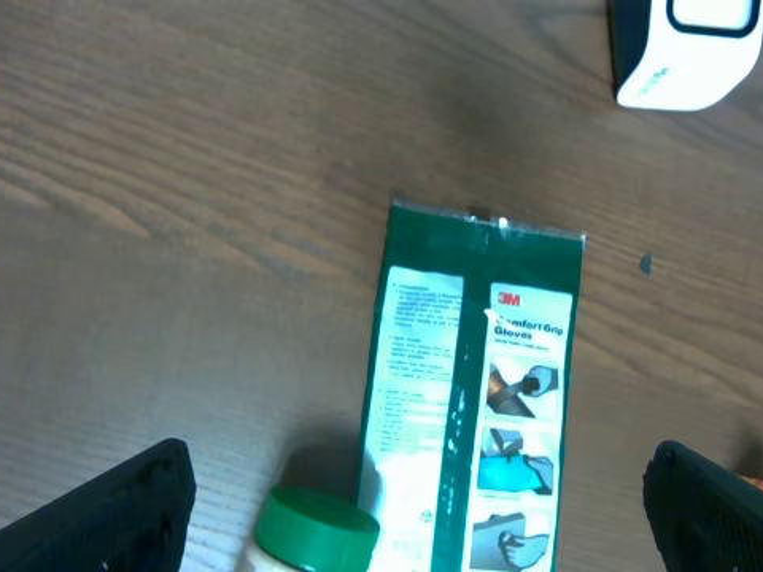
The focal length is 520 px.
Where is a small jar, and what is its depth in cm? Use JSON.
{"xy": [313, 533], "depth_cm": 25.4}
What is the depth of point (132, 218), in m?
0.322
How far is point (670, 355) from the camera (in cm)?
37.8
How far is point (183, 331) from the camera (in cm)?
31.8
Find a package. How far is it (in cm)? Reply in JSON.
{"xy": [480, 277], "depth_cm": 35.2}
